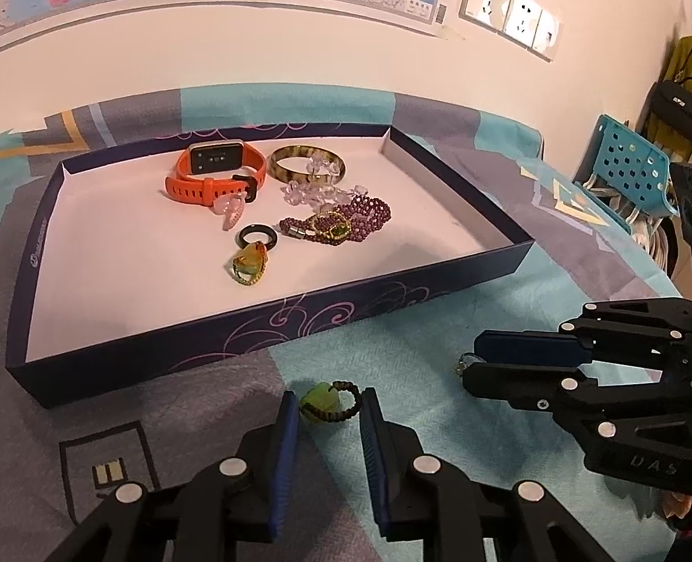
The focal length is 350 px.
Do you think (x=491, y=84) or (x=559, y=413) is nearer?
(x=559, y=413)

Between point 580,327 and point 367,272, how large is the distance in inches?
4.77

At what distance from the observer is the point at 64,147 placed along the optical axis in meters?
0.237

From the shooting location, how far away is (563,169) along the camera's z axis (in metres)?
0.729

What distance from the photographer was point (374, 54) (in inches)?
14.05

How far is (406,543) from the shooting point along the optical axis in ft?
0.328

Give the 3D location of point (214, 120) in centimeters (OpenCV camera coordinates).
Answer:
(-13.0, -16.6, 30.7)

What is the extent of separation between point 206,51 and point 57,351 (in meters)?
0.306

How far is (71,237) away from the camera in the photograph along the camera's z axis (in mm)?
169

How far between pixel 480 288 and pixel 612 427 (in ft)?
0.447

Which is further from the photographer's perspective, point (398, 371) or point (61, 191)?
point (61, 191)

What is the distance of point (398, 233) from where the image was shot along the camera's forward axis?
236mm

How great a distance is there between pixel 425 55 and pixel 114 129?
0.380m

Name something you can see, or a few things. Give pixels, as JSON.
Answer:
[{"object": "small metal ring", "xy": [462, 364]}]

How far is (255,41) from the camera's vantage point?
0.289 metres

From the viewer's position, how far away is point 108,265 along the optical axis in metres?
0.160

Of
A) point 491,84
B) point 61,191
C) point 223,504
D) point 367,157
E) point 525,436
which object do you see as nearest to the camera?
point 223,504

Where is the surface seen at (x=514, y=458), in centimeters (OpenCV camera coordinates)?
(8.0, 8.1, 13.3)
